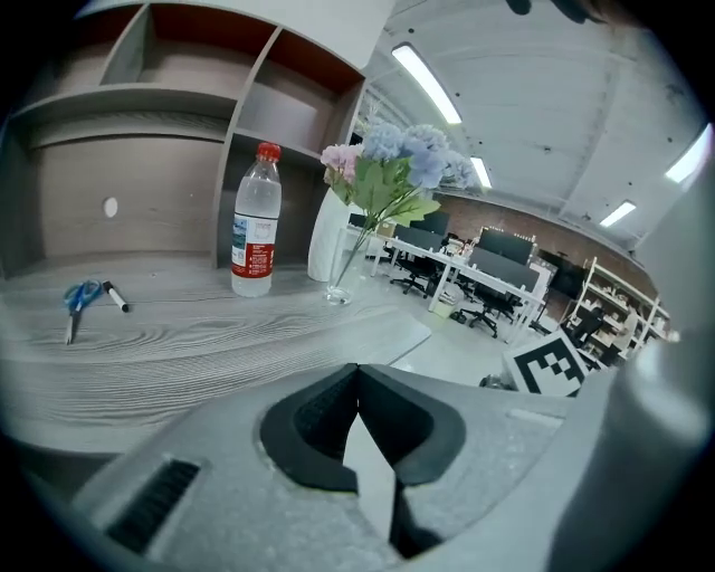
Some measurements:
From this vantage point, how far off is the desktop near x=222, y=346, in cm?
14.4 centimetres
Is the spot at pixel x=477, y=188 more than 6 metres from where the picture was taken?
no
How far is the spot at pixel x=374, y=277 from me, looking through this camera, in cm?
309.0 centimetres
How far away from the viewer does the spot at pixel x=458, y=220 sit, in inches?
180.7 inches
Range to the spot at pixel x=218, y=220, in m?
0.254 metres
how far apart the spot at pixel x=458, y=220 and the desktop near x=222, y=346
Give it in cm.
582.2 centimetres
